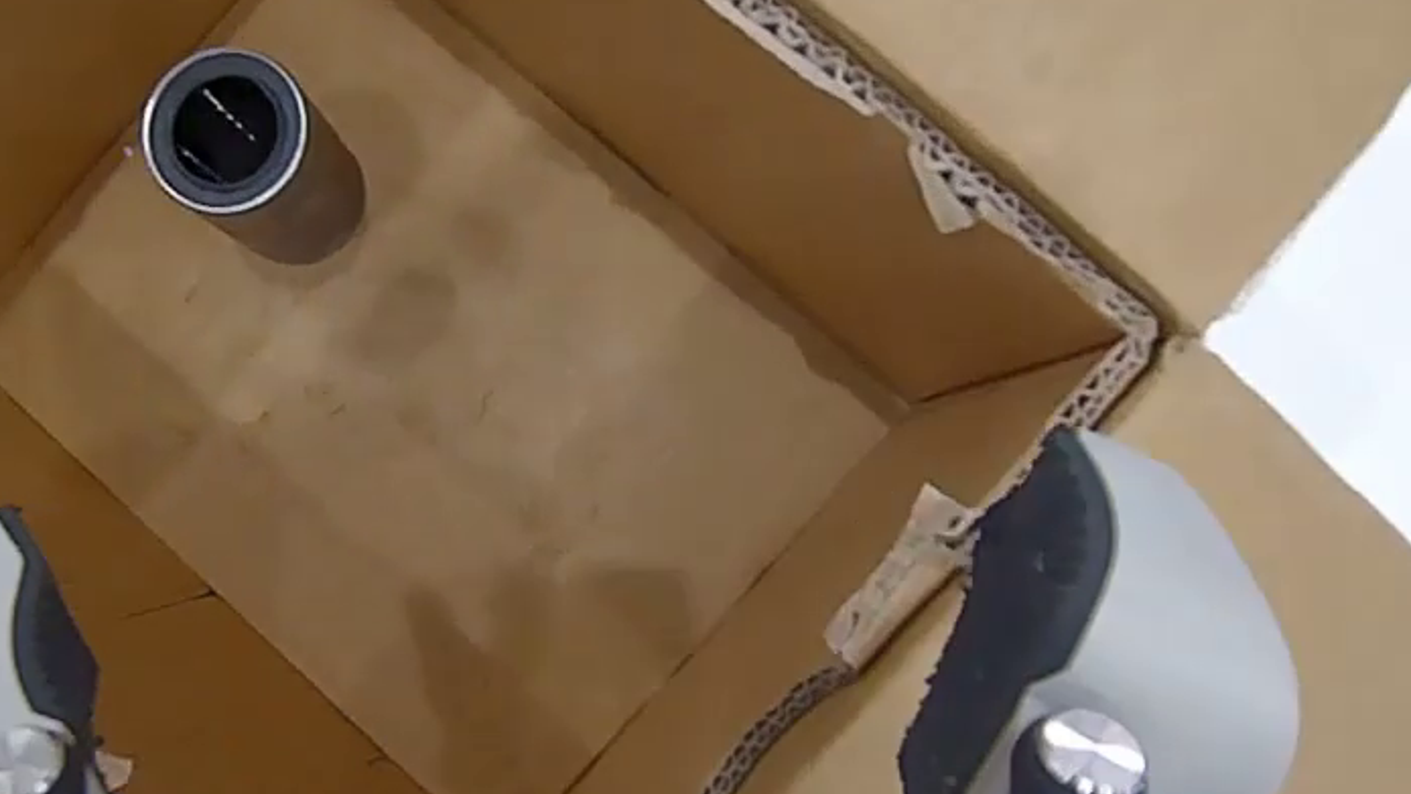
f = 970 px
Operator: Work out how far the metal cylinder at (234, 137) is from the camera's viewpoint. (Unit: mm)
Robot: 316 millimetres
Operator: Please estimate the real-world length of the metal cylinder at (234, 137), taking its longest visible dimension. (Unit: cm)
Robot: 7.7 centimetres
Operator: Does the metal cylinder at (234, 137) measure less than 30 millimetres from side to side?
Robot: no
